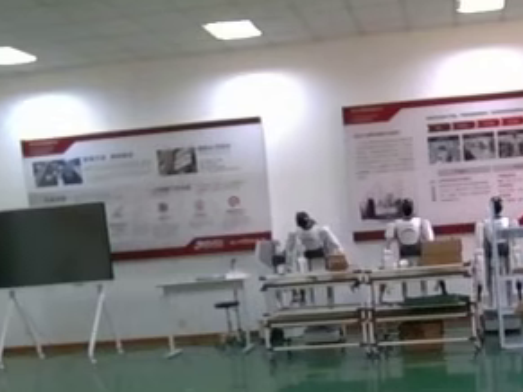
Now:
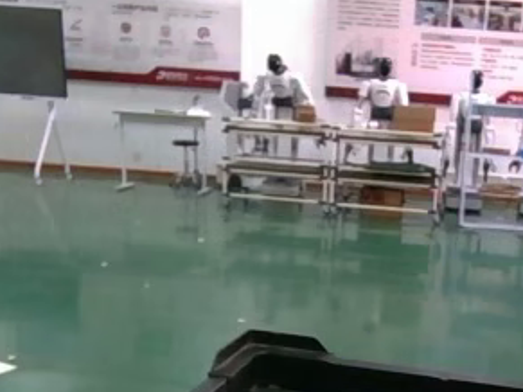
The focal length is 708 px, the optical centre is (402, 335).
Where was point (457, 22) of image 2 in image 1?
[469, 155]
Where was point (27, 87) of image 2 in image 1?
[78, 275]
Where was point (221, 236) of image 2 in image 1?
[270, 390]
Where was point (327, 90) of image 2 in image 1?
[355, 236]
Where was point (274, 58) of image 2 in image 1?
[301, 215]
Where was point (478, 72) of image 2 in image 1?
[497, 198]
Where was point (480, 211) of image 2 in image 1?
[520, 329]
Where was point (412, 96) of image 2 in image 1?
[437, 229]
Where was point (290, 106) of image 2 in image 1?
[322, 257]
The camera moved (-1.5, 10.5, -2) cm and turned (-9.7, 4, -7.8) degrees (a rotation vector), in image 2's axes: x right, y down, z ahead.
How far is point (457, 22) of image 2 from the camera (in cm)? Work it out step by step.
Match in image 1: (469, 155)
Lens distortion: small
Without the rotation = (469, 155) rotated by (9.7, -4, 7.8) degrees = (455, 30)
Disparity in y = 30 - 22 = 8 px, too small to triangulate
Depth by eye ~ 660.4 cm
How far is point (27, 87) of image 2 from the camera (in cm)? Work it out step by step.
Match in image 1: (78, 275)
Lens distortion: small
Without the rotation = (78, 275) rotated by (9.7, -4, 7.8) degrees = (24, 96)
Disparity in y = 96 - 87 = 9 px, too small to triangulate
Depth by eye ~ 664.2 cm
